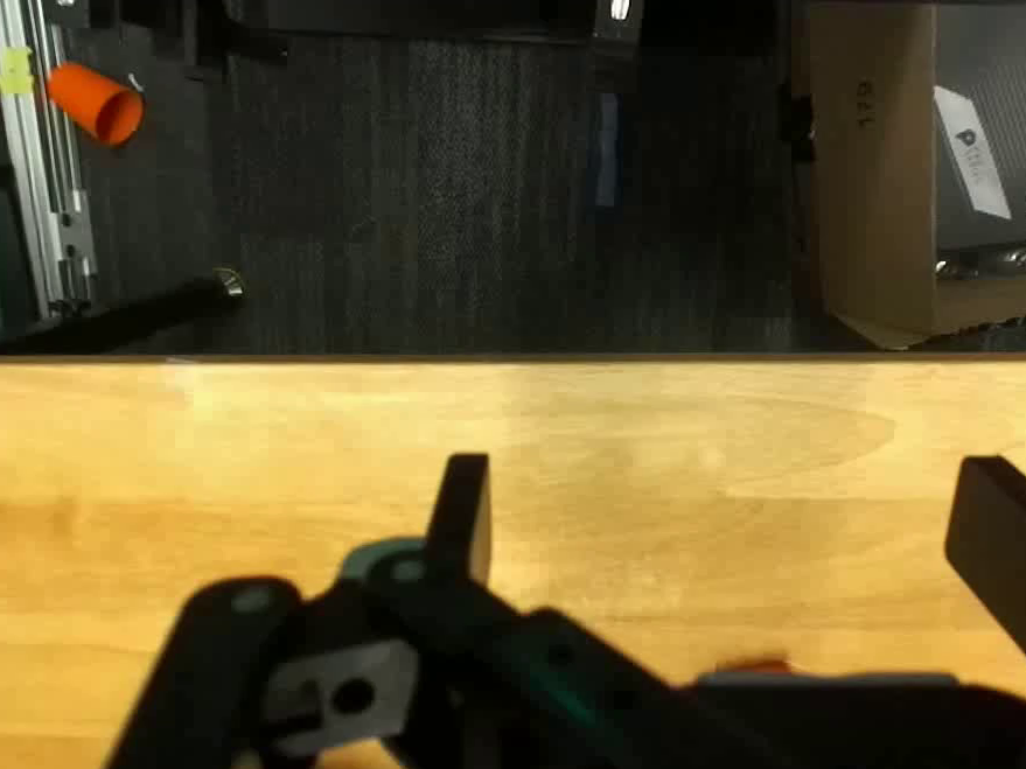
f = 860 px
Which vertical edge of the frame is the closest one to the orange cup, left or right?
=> Left
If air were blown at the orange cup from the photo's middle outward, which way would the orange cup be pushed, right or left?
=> Left
